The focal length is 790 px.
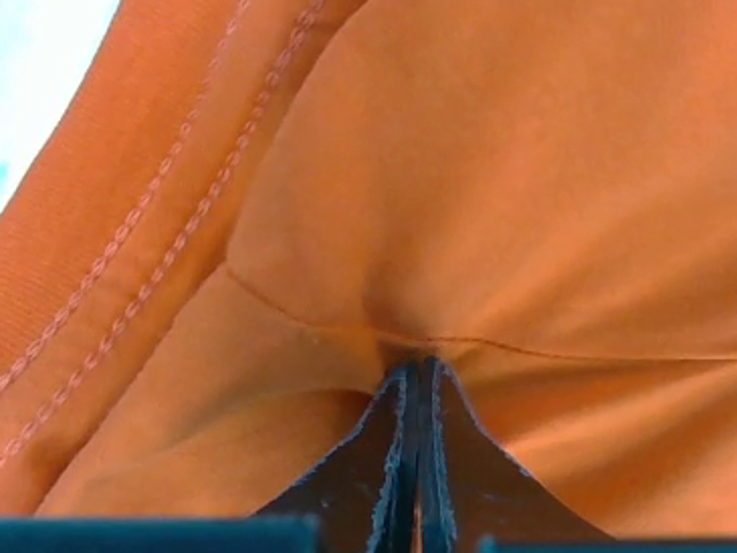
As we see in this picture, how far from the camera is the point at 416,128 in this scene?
0.12m

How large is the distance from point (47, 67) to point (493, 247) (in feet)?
0.25

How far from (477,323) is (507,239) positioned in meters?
0.02

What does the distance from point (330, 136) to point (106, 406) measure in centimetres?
6.4

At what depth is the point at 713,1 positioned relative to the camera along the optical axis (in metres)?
0.12

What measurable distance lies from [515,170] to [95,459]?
89 mm

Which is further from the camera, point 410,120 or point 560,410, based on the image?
point 560,410

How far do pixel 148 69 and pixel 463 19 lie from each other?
5.0 cm

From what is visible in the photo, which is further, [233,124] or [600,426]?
[600,426]

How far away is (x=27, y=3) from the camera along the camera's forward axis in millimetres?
122

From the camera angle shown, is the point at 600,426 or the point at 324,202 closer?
the point at 324,202

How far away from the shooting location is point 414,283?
0.439 feet

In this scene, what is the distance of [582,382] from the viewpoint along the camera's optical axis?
5.85 inches

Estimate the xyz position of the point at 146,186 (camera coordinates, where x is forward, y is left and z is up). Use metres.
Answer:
(0.133, 0.036, 0.015)

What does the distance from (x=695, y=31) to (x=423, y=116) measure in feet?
0.15

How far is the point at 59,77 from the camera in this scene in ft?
0.42

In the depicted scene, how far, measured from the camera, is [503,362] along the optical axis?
146 millimetres

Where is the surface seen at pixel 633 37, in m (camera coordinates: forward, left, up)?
(0.122, -0.042, 0.038)

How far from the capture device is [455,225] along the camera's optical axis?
0.13 metres

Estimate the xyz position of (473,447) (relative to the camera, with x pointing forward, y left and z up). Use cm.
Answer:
(10.3, -1.4, -2.2)

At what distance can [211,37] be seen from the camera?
125 mm
